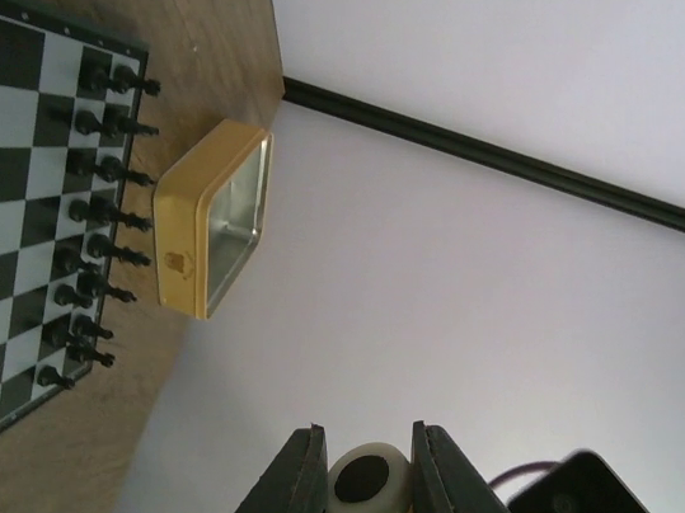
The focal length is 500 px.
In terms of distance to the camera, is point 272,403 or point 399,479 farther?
point 272,403

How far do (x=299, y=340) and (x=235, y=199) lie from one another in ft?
0.764

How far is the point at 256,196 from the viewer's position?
693mm

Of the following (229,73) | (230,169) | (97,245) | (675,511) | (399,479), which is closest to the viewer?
(399,479)

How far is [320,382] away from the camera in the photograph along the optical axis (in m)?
0.753

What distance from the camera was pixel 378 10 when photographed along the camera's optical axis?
649mm

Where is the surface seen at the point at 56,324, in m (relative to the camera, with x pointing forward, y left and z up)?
(0.372, 0.210, -0.050)

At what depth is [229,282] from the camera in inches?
26.19

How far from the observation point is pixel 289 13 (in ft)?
2.346

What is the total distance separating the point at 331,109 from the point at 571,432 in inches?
25.70

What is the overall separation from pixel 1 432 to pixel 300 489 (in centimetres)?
37.9

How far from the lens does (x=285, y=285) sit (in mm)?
791

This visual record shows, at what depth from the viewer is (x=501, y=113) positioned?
2.485 ft

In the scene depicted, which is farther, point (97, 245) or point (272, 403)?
point (272, 403)

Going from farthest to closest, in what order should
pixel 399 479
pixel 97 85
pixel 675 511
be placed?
pixel 675 511, pixel 97 85, pixel 399 479

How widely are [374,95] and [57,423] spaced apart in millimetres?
646

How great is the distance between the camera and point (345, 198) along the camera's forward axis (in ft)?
2.745

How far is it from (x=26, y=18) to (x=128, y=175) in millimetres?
125

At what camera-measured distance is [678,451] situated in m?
0.725

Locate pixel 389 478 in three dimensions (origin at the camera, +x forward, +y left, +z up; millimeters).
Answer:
(85, -8, -39)

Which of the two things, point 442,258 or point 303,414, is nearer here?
point 303,414

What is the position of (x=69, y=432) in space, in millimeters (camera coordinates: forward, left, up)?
(477, 260, -168)

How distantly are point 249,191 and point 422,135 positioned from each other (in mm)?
329
